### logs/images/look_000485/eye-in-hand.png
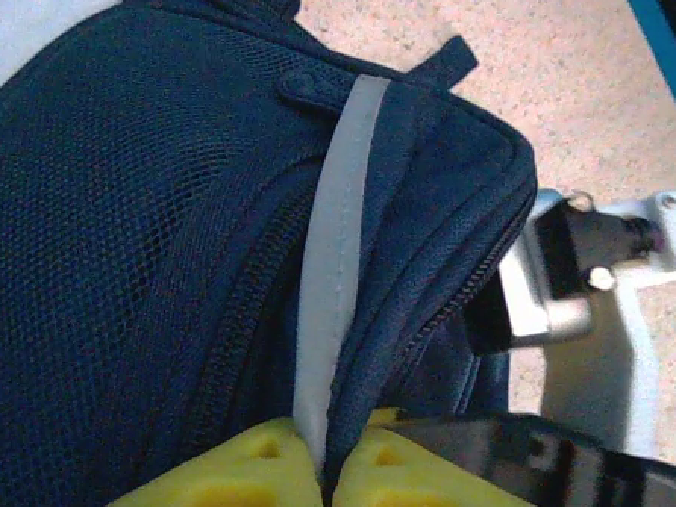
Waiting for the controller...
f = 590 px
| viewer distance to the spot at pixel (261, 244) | 11.3 centimetres |
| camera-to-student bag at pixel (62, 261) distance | 11.0 centimetres |
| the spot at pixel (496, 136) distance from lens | 12.8 centimetres |
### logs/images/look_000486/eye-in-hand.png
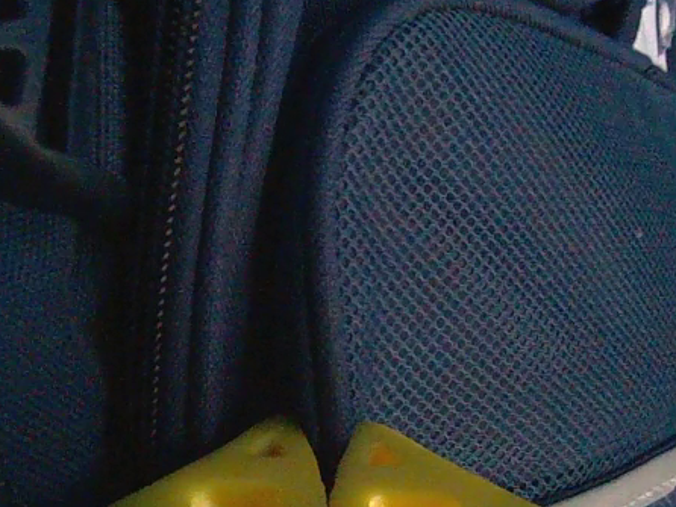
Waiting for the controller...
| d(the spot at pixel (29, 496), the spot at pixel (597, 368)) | 11.3 centimetres |
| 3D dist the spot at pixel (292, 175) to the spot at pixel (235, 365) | 3.0 centimetres |
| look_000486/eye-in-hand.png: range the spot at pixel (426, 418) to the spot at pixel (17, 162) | 7.3 centimetres |
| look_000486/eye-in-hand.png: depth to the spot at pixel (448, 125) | 10.4 centimetres |
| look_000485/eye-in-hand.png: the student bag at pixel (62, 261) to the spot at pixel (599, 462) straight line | 10.9 centimetres |
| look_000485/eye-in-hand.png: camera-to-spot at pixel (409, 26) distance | 37.2 centimetres |
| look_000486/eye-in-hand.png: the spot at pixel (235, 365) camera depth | 8.8 centimetres |
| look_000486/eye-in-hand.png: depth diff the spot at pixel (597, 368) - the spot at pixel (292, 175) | 4.1 centimetres |
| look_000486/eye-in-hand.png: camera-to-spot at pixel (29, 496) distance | 7.4 centimetres |
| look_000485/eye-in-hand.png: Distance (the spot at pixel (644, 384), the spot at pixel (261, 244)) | 9.6 centimetres |
